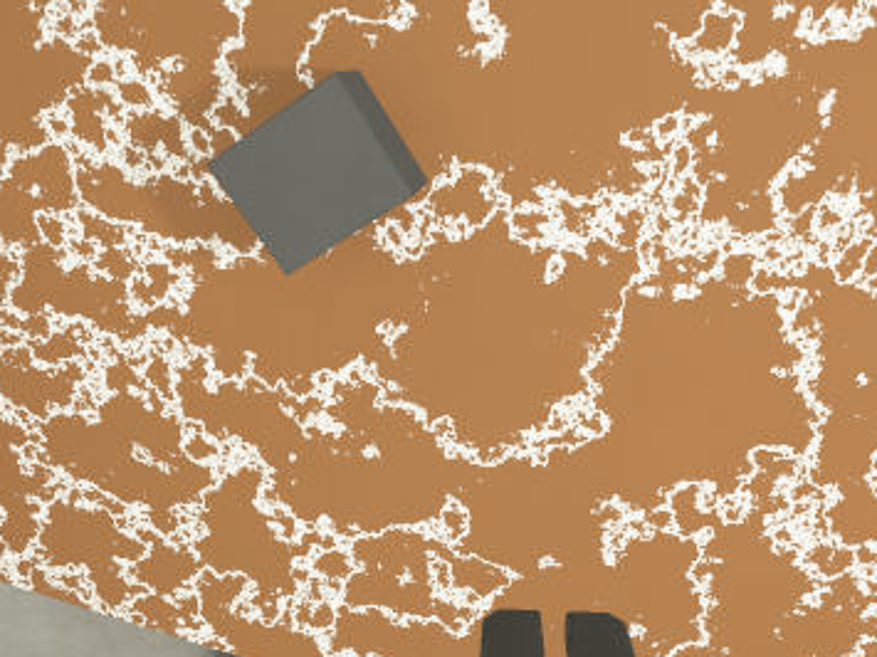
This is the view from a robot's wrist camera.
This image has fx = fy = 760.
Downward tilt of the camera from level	69 deg
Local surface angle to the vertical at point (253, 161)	90 deg
